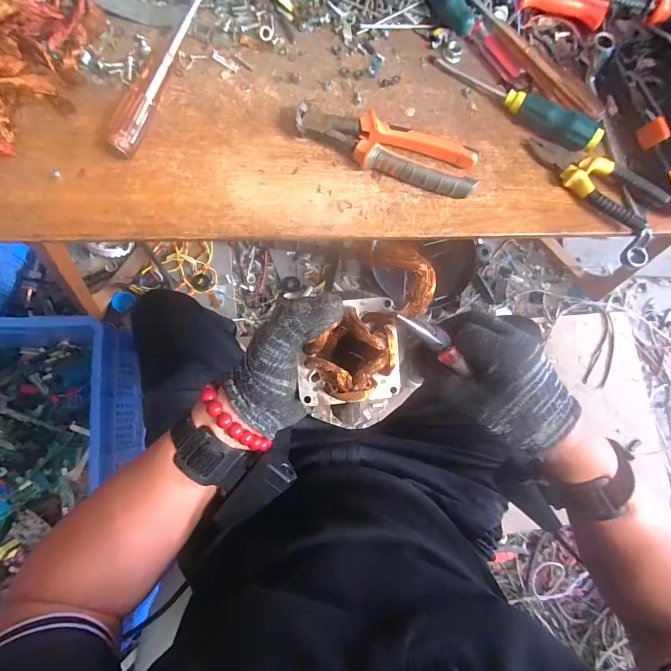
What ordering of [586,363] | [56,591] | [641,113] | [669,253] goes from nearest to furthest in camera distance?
[56,591], [641,113], [586,363], [669,253]

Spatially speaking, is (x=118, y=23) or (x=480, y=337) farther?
(x=118, y=23)

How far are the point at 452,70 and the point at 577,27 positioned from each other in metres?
0.167

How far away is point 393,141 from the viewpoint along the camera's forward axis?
37.4 centimetres

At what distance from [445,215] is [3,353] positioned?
1019 mm

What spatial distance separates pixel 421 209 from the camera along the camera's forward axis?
0.381m

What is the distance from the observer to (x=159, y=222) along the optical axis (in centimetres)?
35.6

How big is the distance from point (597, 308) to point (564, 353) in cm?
19.6

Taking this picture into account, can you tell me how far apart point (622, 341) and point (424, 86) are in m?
1.190

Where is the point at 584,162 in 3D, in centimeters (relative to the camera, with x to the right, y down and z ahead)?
(27.0, -18.8, 38.9)

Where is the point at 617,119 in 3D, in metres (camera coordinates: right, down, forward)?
(0.327, -0.250, 0.415)

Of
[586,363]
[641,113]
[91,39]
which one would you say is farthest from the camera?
[586,363]

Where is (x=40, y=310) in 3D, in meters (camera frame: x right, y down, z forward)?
(-0.791, -0.067, 0.961)

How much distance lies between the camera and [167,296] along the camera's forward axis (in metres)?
0.536

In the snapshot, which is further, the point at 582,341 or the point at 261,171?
the point at 582,341

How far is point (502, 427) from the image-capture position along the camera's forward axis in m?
0.286

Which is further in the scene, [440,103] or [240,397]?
[440,103]

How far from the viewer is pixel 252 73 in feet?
1.269

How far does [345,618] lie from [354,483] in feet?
0.489

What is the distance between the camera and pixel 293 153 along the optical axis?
0.378 m

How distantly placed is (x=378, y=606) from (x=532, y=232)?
38.3cm

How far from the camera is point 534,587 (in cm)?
101.7

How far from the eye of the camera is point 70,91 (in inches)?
14.00
